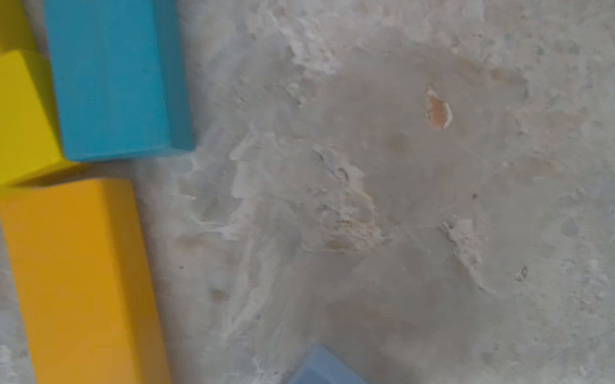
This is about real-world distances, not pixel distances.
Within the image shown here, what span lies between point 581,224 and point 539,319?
0.103 ft

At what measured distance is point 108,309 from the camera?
11.9 centimetres

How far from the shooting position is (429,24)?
113mm

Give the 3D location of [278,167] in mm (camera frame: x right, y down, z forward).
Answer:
(-7, -7, 123)

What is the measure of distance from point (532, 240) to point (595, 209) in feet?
0.072

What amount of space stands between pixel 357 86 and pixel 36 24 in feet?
0.328

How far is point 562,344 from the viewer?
10.7 cm

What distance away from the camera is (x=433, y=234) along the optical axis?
0.376 feet

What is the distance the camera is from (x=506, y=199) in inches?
4.32

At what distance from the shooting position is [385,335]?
0.119 metres

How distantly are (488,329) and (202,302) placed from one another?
0.091 m

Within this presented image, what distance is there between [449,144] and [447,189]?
0.013 metres

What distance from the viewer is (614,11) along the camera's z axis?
102mm

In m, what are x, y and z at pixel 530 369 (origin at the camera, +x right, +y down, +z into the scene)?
(0.072, 0.053, 0.110)

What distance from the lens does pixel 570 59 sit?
0.344 feet

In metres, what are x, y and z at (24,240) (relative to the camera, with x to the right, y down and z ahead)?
(-0.075, 0.012, 0.122)

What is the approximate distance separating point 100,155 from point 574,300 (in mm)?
146

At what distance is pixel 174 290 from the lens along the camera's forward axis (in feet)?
0.430
